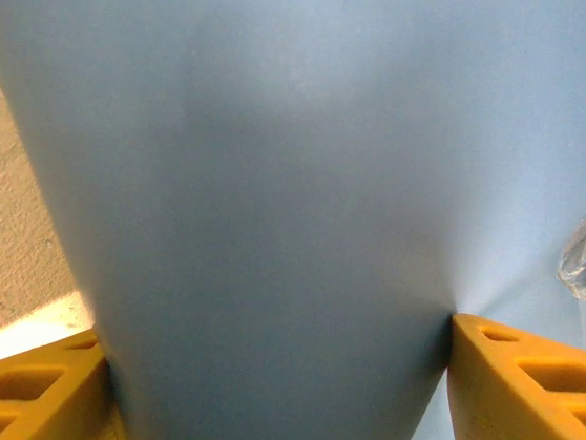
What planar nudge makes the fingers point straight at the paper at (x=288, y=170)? right: 0.0 cm, up: 4.7 cm
